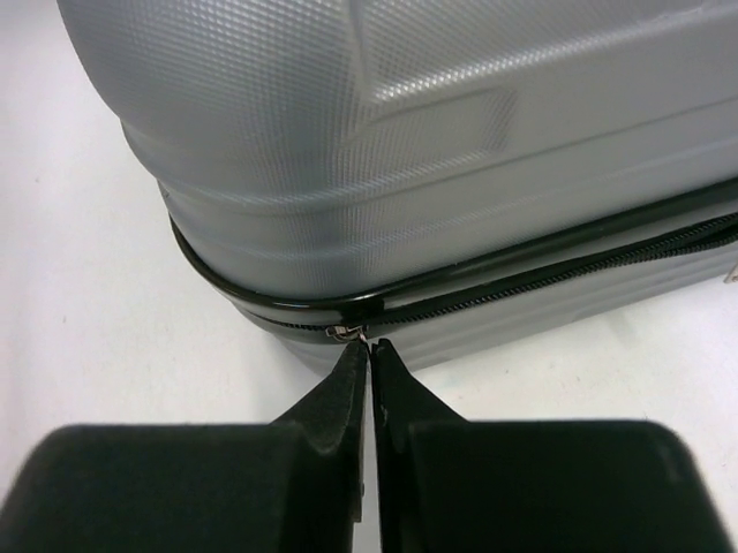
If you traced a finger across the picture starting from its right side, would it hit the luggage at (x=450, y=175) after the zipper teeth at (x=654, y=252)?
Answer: yes
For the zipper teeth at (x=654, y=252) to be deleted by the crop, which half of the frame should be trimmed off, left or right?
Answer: right
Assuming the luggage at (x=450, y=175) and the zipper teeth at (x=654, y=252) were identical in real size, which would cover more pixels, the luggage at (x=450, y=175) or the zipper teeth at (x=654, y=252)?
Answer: the luggage
